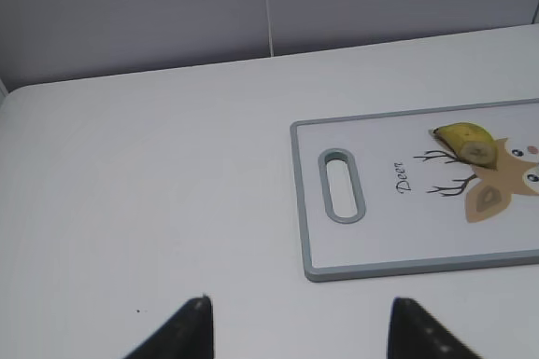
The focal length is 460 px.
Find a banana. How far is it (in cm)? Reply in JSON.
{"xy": [469, 140], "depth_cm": 47.9}
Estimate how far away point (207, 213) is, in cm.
48.3
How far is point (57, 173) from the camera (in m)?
0.548
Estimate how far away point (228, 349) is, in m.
0.376
